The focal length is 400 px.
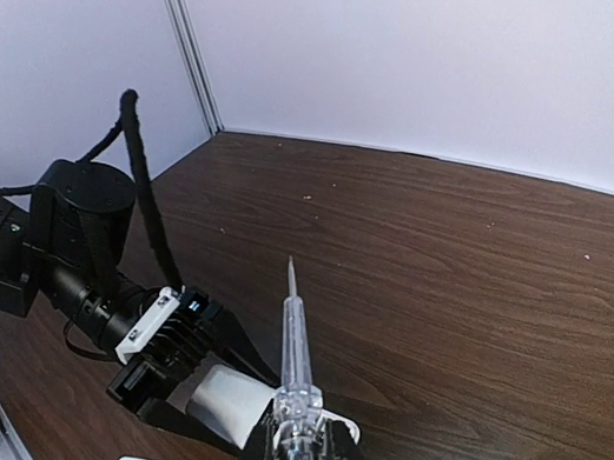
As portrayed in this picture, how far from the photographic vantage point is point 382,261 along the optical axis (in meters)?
0.483

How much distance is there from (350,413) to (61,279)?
0.883 ft

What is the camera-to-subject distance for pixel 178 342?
186mm

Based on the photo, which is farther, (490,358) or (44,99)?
(44,99)

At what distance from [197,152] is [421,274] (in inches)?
22.99

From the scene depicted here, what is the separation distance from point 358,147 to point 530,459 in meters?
0.580

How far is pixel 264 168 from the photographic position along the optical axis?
0.721 metres

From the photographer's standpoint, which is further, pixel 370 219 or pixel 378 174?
pixel 378 174

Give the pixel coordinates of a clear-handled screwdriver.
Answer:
[291,337]

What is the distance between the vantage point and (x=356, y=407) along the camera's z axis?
340mm

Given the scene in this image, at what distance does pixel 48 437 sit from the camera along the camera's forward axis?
343 mm

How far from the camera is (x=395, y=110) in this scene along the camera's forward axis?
660mm

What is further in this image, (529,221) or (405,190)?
(405,190)

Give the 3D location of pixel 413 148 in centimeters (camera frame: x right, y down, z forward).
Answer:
(18.8, -14.3, 68.4)

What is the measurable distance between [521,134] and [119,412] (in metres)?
0.664

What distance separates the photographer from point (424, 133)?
65.3cm

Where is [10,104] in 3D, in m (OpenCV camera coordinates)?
(-0.508, -0.217, 0.530)

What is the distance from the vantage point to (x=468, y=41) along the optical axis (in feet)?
1.702
